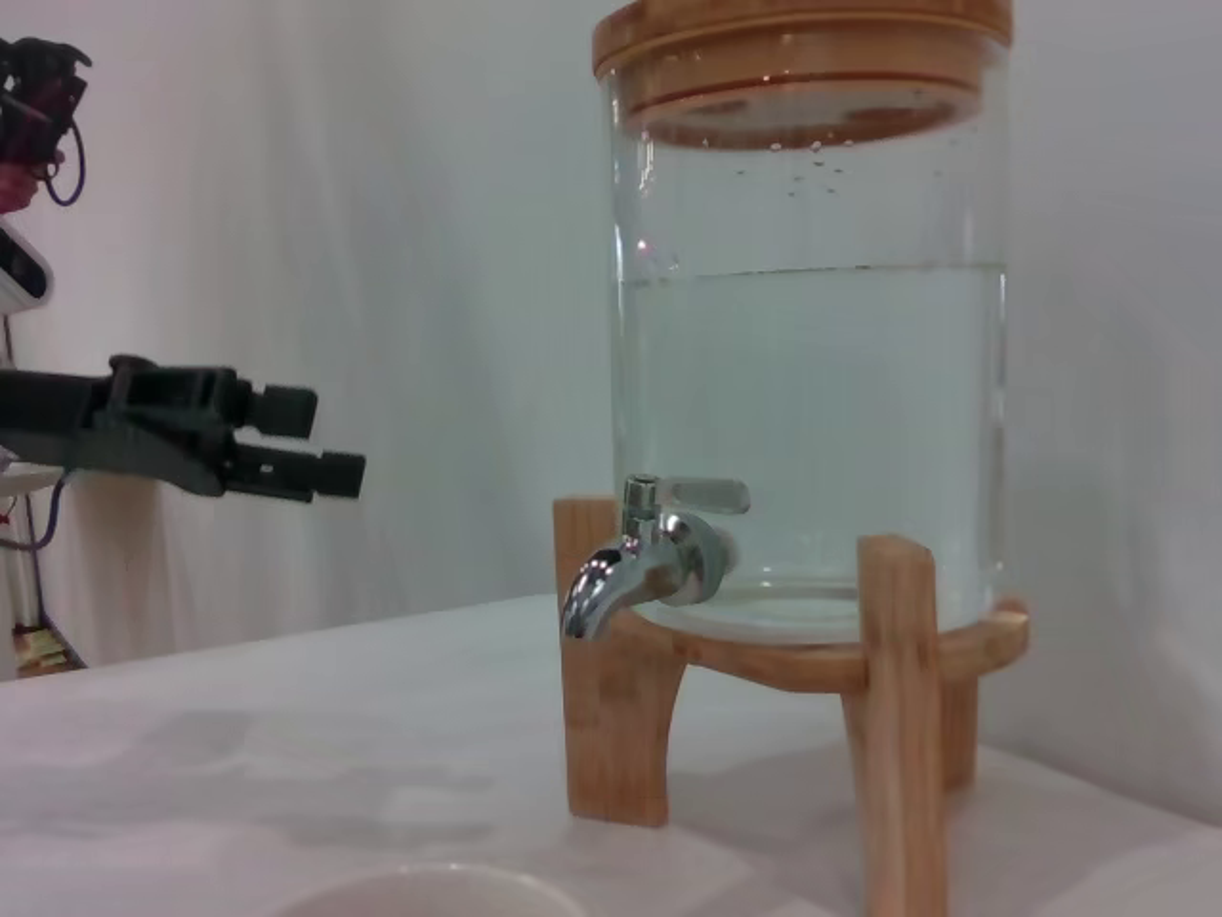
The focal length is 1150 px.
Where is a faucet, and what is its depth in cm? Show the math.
Position in the image: (669, 558)
Edges: (615, 538), (715, 591)
Apparent span = √((715 - 615)² + (591 - 538)²) = 113 px
Physical span ≈ 4.1 cm
Distance from the camera = focal length · physical span / apparent span = 1150 · 4.1 / 113 = 41.7 cm
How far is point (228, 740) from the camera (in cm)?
64.7
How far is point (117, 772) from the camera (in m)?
0.606
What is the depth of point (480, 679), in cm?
74.2
